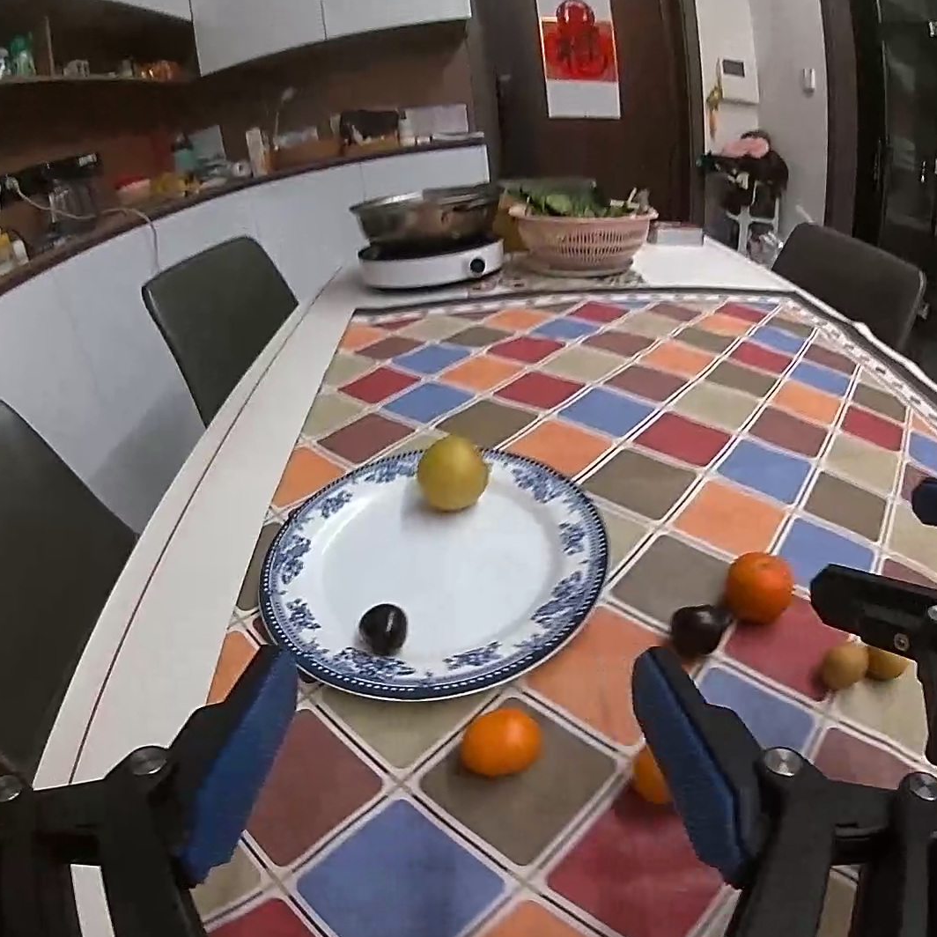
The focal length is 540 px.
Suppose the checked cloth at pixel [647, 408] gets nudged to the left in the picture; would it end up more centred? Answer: yes
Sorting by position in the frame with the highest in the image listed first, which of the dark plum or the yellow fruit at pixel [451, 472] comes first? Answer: the yellow fruit
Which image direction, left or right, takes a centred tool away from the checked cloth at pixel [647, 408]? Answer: left
